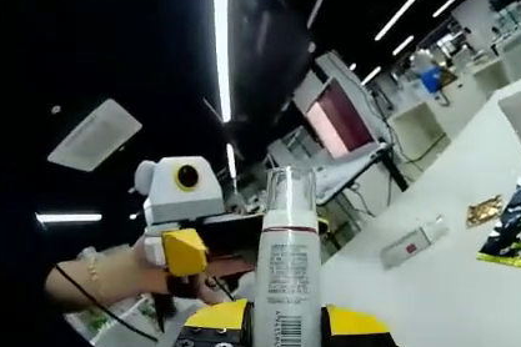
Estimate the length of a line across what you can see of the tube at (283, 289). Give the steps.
Actual size ~ 2.6 cm
Edge pixels: (256, 289), (319, 289)
Apparent size = 319 - 256 = 63 px
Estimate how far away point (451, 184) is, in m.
0.502
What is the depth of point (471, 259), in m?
0.273
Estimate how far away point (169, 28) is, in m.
2.026
